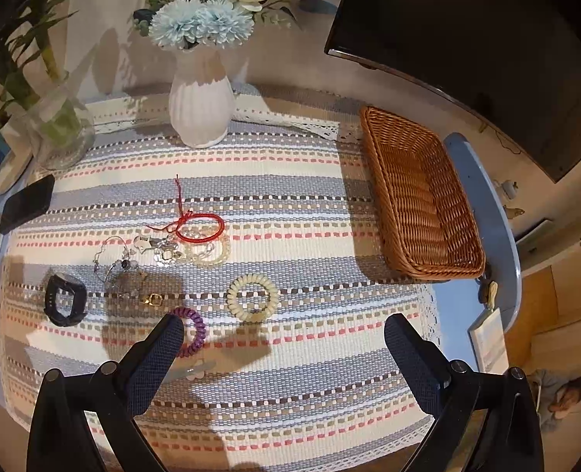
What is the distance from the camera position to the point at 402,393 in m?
0.233

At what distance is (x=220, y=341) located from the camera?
0.227 meters

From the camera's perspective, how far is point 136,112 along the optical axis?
0.313 meters

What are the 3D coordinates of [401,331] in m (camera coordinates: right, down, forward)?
(0.048, 0.041, 0.089)

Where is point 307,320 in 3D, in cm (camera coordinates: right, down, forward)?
(2.0, 9.5, 25.5)

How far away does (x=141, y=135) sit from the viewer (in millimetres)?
315

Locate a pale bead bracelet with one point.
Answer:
[210, 254]

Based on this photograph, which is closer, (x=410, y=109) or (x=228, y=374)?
(x=228, y=374)

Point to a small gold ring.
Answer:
(154, 299)

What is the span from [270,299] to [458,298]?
30.2 cm

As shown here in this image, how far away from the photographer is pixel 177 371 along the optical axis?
0.663 feet

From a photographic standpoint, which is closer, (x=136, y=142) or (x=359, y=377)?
(x=359, y=377)

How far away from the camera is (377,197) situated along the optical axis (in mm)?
336

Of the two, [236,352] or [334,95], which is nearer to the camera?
[236,352]

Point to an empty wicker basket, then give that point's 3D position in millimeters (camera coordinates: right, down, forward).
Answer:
[419,202], at (211, -57, 349)

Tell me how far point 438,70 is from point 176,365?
19.65 inches

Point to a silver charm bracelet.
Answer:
(122,258)

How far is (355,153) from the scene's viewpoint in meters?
0.380

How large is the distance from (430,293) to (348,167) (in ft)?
0.758

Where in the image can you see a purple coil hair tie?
(195,330)

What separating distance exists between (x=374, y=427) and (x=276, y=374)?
0.147 metres

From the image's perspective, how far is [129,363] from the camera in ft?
0.200

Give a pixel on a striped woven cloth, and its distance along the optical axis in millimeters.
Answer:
(291, 369), 229 millimeters
